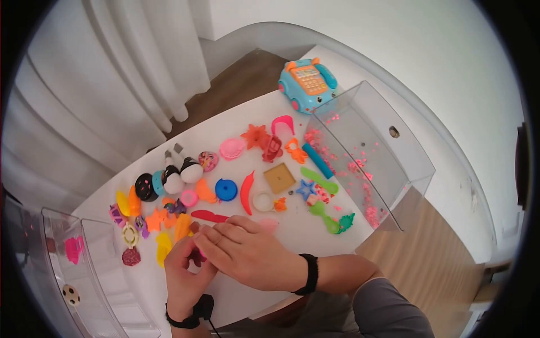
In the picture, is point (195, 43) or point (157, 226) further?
point (195, 43)

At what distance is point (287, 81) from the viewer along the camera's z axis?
429 mm

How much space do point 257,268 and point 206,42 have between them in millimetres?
1690

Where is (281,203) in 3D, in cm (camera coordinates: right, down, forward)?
(3.4, 7.8, 36.1)

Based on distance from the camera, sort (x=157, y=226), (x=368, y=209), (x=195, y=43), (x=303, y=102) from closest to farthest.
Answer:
(x=157, y=226), (x=368, y=209), (x=303, y=102), (x=195, y=43)

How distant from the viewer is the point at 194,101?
1.287m

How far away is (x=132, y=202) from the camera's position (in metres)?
0.318

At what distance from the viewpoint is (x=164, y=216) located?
33.6 cm

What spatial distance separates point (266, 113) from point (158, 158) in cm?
30.4

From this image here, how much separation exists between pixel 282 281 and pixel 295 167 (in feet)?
0.831

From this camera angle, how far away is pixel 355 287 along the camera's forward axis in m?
0.253

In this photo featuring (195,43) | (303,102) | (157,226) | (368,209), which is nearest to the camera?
(157,226)

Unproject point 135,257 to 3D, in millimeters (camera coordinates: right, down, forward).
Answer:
(-316, 221, 289)

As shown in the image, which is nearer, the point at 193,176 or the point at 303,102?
the point at 193,176

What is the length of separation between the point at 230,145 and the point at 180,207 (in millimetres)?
185

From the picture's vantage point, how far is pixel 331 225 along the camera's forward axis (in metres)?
0.353

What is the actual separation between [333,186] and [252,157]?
203mm

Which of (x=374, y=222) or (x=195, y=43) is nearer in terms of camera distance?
(x=374, y=222)

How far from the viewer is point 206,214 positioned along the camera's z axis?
0.349 m

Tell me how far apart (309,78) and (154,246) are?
1.847 feet

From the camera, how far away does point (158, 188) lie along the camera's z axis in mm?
321

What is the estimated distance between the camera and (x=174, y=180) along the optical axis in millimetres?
336

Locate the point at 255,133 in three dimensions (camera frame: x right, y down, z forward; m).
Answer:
(-0.025, -0.080, 0.415)
